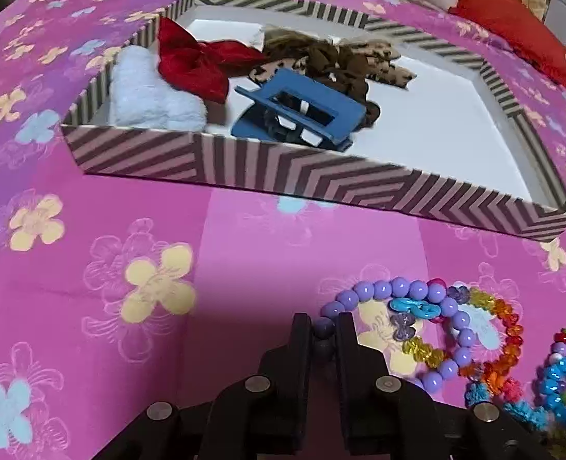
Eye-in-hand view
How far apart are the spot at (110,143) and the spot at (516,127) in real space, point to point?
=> 31.7 cm
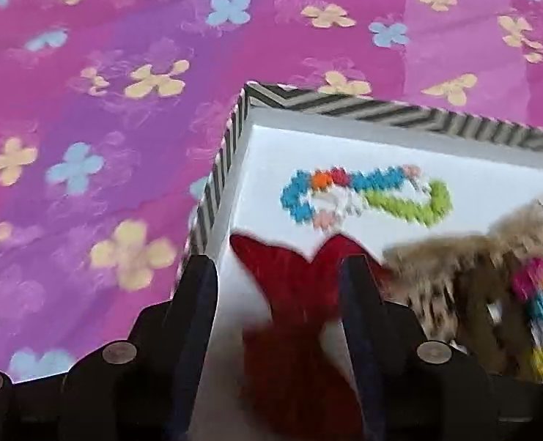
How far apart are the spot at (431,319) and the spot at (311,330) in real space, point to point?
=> 6.1 cm
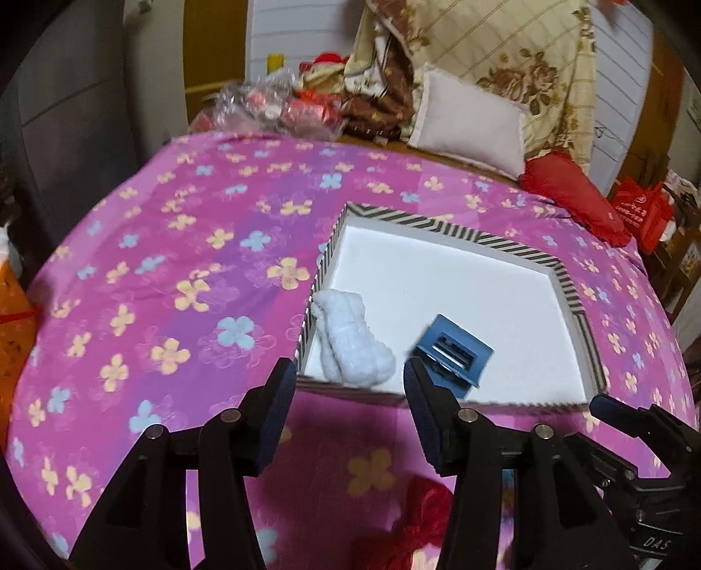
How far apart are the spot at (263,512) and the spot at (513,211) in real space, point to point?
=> 54.9 cm
